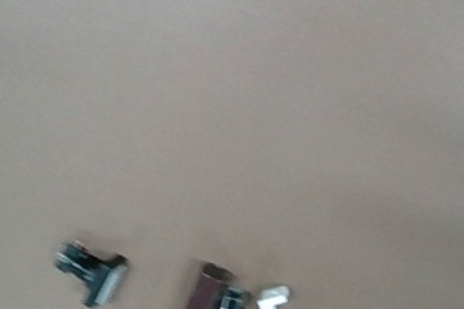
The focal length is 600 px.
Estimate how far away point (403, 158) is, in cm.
57.7
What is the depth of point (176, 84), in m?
0.58
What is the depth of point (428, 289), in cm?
59.9
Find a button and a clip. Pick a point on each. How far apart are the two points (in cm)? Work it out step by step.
Button: at (209, 294), depth: about 58.6 cm
Clip: at (94, 273), depth: about 59.1 cm
Gap in the image plane: about 11.7 cm
Depth gap = 59.1 - 58.6 = 0.5 cm
Total distance = sqrt(gap in the image plane^2 + depth gap^2) = sqrt(11.7^2 + 0.5^2) = 11.7 cm
